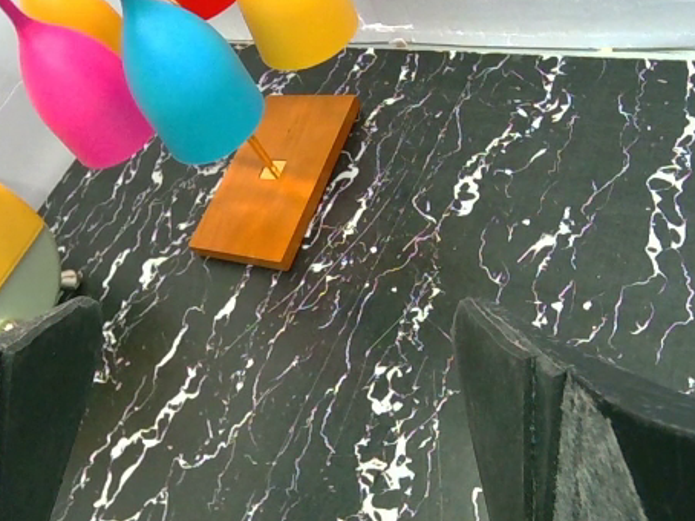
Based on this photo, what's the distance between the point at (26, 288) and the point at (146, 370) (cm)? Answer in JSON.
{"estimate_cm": 15.8}
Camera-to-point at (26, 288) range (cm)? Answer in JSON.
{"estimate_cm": 60.6}
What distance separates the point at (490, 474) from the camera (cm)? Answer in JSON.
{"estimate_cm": 12.6}
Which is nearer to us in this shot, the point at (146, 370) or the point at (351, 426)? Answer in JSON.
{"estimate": "point at (351, 426)"}
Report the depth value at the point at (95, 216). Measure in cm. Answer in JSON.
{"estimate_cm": 73.9}
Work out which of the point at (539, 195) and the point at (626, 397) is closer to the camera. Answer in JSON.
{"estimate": "point at (626, 397)"}
